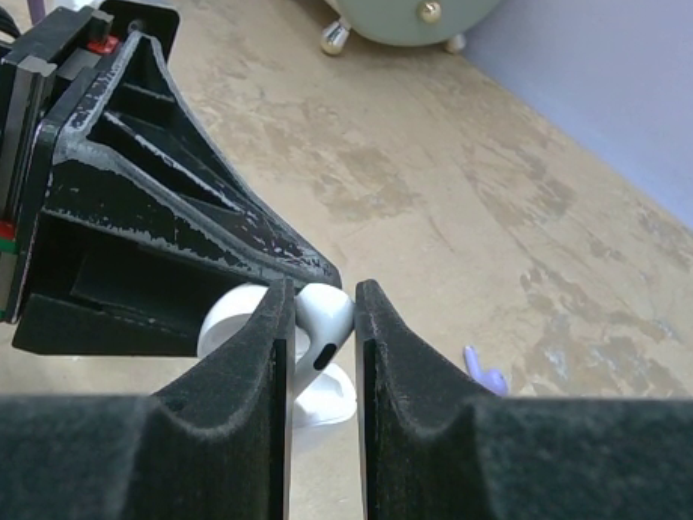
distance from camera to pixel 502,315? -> Approximately 0.373 m
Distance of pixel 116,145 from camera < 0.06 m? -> Nope
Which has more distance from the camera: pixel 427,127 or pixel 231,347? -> Pixel 427,127
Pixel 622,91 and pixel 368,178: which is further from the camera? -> Pixel 622,91
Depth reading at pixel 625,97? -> Approximately 0.547 m
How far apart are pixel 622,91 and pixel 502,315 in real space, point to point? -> Approximately 0.305 m
